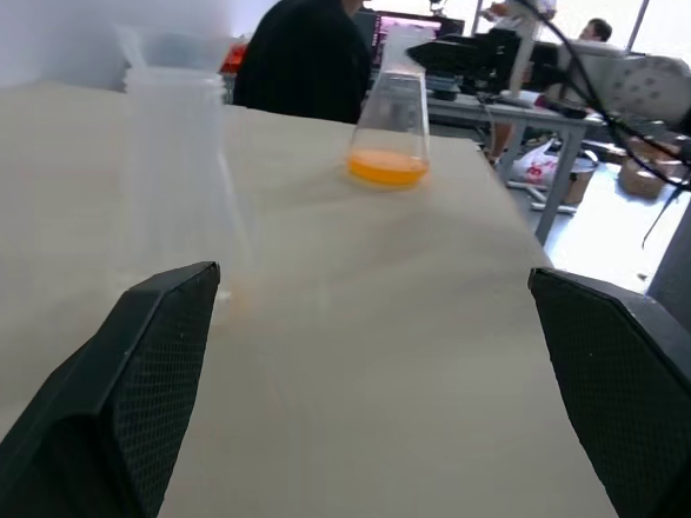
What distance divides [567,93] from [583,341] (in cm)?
41.9

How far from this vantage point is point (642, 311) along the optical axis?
0.238 feet

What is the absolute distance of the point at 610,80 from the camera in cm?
41.1

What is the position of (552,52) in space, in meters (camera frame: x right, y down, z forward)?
(0.189, -0.189, 0.417)

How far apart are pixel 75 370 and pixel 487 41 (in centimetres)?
45.9

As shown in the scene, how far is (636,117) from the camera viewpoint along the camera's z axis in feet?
1.38

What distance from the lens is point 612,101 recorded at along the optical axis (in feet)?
1.37

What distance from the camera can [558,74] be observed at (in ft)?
1.38

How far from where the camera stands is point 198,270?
9.3 centimetres

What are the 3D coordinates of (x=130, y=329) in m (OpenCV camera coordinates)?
(-0.031, 0.010, 0.066)

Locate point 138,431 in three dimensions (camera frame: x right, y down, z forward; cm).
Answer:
(-2.8, 2.4, 6.3)

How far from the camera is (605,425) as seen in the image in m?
0.07

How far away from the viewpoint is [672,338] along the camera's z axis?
0.07m

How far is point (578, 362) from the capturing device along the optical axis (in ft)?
0.27

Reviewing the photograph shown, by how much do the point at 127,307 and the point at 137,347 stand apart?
0.01 m
